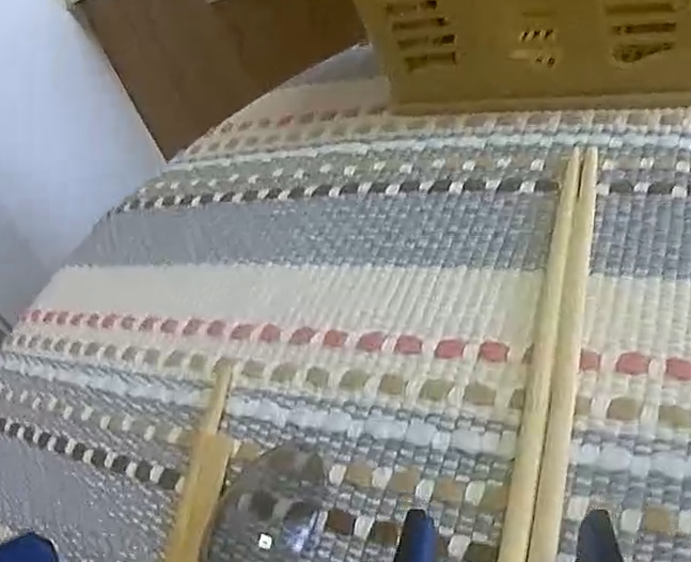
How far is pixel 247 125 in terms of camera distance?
0.328m

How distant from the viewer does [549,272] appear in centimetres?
18.2

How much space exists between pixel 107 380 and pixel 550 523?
0.173 meters

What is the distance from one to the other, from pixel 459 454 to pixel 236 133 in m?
0.224

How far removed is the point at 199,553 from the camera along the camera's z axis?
16.9cm

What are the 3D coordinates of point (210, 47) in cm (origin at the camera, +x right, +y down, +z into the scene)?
(-12.6, -20.5, 55.0)

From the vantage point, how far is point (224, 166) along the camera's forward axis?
1.011ft

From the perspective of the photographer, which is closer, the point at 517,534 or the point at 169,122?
the point at 517,534

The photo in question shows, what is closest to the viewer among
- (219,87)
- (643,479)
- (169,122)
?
(643,479)

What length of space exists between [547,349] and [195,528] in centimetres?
11.0

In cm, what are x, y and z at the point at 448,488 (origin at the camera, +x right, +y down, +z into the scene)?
(2.4, 5.0, 15.1)

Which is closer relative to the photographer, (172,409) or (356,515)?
(356,515)

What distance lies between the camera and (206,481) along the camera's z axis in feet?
0.604

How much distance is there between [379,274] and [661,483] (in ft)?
0.370

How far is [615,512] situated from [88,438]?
179 mm

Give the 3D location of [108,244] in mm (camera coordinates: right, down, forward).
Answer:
(-117, -21, 309)

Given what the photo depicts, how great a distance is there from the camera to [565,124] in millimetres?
233

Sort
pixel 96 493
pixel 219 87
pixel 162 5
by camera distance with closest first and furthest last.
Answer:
pixel 96 493 < pixel 162 5 < pixel 219 87

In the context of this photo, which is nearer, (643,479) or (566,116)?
(643,479)

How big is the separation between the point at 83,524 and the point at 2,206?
1.275ft

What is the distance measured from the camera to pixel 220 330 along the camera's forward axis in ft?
0.744

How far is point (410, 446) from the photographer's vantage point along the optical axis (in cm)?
16.4

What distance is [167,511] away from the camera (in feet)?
0.603
